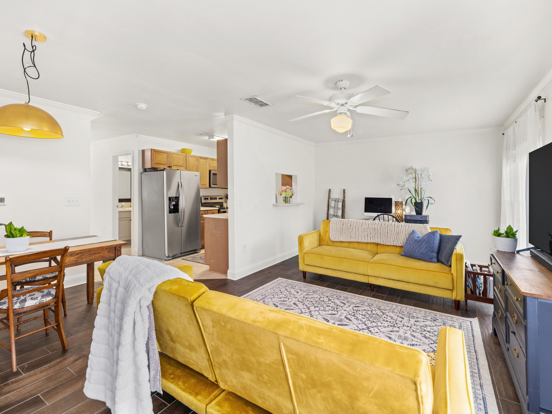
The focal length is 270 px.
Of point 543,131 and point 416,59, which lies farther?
point 543,131

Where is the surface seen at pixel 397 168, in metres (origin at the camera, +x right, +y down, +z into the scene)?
(2.53, -0.80, 5.75)

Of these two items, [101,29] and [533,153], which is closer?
[101,29]

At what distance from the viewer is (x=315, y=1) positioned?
5.52ft

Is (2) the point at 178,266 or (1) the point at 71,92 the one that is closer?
(2) the point at 178,266

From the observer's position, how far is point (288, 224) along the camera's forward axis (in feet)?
18.3

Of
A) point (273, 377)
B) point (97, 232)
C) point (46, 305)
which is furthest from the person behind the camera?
point (97, 232)

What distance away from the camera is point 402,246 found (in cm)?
387

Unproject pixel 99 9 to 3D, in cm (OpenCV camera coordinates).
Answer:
(-112, -125, 170)

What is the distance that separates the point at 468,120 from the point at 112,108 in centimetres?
538

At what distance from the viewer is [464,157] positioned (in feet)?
16.9

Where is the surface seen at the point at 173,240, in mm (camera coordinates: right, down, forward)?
(-2028, 669, 5361)

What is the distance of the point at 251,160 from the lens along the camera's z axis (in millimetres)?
4471

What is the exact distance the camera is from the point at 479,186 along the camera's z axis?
5075 millimetres

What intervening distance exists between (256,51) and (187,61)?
0.65 m

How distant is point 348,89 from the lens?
3.05m

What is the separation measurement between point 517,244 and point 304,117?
263cm

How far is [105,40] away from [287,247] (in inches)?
169

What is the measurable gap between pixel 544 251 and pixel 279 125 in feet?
12.2

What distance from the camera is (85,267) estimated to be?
12.8ft

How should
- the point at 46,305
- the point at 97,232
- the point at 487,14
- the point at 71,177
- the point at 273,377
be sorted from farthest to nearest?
the point at 97,232 → the point at 71,177 → the point at 46,305 → the point at 487,14 → the point at 273,377

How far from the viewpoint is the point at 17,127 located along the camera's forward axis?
2.02 m

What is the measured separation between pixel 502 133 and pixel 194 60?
525 centimetres
